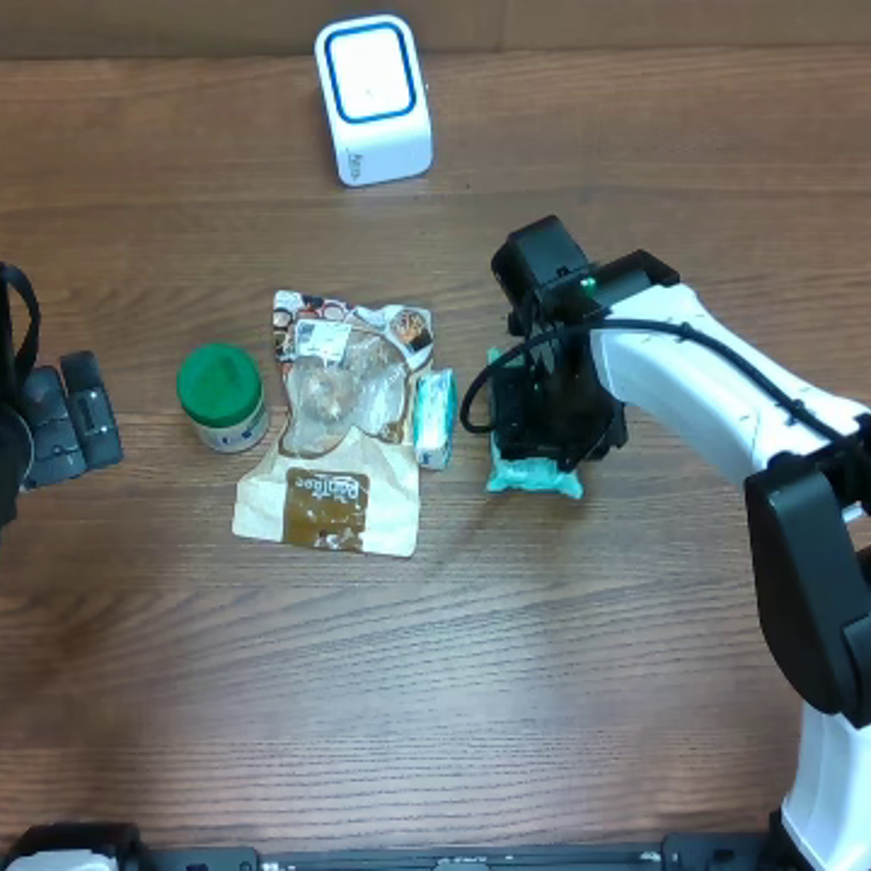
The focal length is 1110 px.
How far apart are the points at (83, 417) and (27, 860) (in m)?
0.27
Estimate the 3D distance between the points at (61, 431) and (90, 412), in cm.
2.7
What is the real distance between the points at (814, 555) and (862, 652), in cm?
5.2
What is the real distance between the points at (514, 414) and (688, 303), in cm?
22.6
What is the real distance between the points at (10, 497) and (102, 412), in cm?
16.1
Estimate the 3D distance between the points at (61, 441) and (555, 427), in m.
0.35
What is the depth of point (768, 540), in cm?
50.1
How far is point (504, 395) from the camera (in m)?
0.84
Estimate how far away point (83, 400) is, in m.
0.65
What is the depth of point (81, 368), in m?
0.65
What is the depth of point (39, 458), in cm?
62.5
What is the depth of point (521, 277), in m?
0.76
